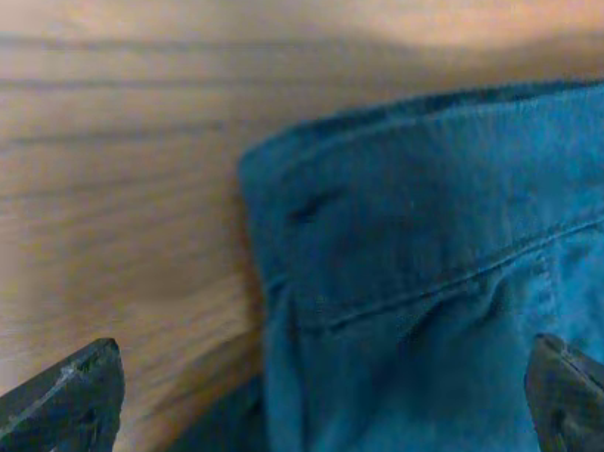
the navy garment near (448, 207) fingertip range:
8.1 cm.
